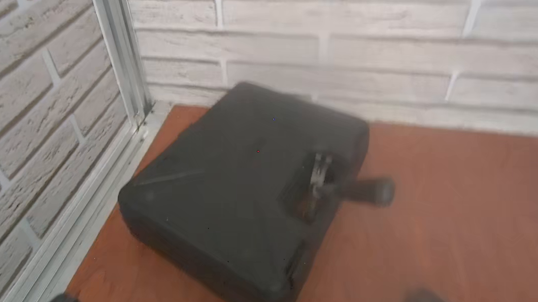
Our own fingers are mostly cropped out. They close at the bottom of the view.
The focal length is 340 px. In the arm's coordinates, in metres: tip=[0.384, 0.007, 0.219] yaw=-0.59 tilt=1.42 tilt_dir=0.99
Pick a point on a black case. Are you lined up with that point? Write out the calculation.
Black case: at (210, 205)
Going straight down, the gripper lands: below the picture
Offset right in the picture ≈ -0.042 m
Offset up in the picture ≈ 0.155 m
Picture right, in the arm's axes = (cos(yaw), sin(yaw)) = (cos(-0.59), sin(-0.59)) = (0.831, -0.556)
Picture up, in the arm's axes = (-sin(yaw), cos(yaw)) = (0.556, 0.831)
Move = offset right × picture right + offset up × picture up = -0.042 × (0.831, -0.556) + 0.155 × (0.556, 0.831) = (0.051, 0.152) m
Goal = tip + move = (0.384, 0.007) + (0.051, 0.152) = (0.435, 0.159) m
Distance to move = √(0.051² + 0.152²) = 0.160 m
Lined up (within 0.02 m)? 0.160 ≥ 0.02, so no
